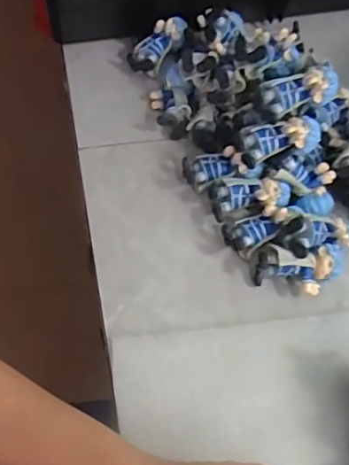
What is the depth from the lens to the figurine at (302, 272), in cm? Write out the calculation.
Opposite edges: (250, 268), (341, 268)
Real span across the view ≈ 6.8 cm
Span in pixels = 341 − 250 = 91 px
Focal length ≈ 510 px
Depth = focal length × real span / span in pixels = 510 × 6.8 / 91 = 38.1 cm
